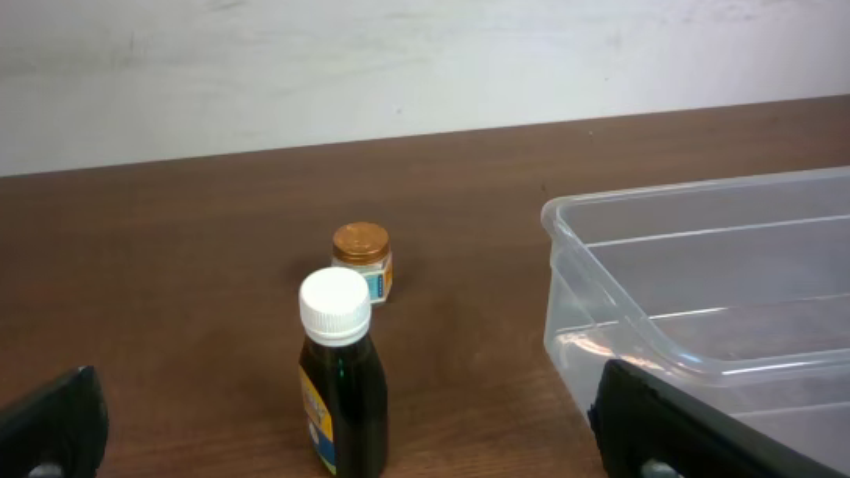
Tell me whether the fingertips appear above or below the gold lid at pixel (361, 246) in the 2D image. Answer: In the 2D image, the fingertips are below the gold lid at pixel (361, 246).
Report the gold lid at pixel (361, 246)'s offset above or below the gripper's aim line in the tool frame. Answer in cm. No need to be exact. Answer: The TCP, moving up or down in gripper coordinates to center on the gold lid at pixel (361, 246), needs to go 10 centimetres down.
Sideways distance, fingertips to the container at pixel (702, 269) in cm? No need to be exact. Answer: Measured sideways from the fingers, the position of the container at pixel (702, 269) is 22 centimetres right.
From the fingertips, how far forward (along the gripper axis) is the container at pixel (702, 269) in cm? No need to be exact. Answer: The axial distance from the jaws to the container at pixel (702, 269) is 20 centimetres.
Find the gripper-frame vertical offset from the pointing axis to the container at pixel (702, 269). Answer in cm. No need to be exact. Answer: For the arm to point straight at the container at pixel (702, 269), its up/down shift in the end effector's frame is 10 centimetres down.
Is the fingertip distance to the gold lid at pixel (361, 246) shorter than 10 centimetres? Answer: No.
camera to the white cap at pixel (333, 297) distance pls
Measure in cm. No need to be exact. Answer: The range from the camera to the white cap at pixel (333, 297) is 21 centimetres.
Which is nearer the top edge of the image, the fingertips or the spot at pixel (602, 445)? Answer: The fingertips are closer to the top edge than the spot at pixel (602, 445).
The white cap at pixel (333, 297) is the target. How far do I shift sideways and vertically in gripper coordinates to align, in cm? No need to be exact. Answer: In the gripper frame, pointing the fingers straight at the white cap at pixel (333, 297) calls for a shift of 1 centimetre left and 5 centimetres down.
